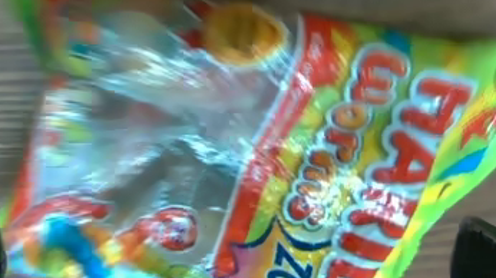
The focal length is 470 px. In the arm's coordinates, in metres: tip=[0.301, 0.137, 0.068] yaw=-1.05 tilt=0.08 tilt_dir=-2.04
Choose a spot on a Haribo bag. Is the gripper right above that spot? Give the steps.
Haribo bag: pixel (271, 145)
Going straight down, the gripper lands at: (219, 117)
Error right in the picture ≈ 0.016 m
Error up in the picture ≈ -0.009 m
Picture right, in the arm's axes = (cos(yaw), sin(yaw)) = (cos(-1.05), sin(-1.05)) = (0.498, -0.867)
Picture up, in the arm's axes = (-sin(yaw), cos(yaw)) = (0.867, 0.498)
Move = error right * picture right + error up * picture up = 0.016 * (0.498, -0.867) + (-0.009) * (0.867, 0.498) = (0.000, -0.018) m
Goal = tip + move = (0.301, 0.137) + (0.000, -0.018) = (0.301, 0.119) m
Distance to move = sqrt(0.000^2 + (-0.018)^2) = 0.018 m
Lined up (within 0.02 m)? 0.018 < 0.02, so yes
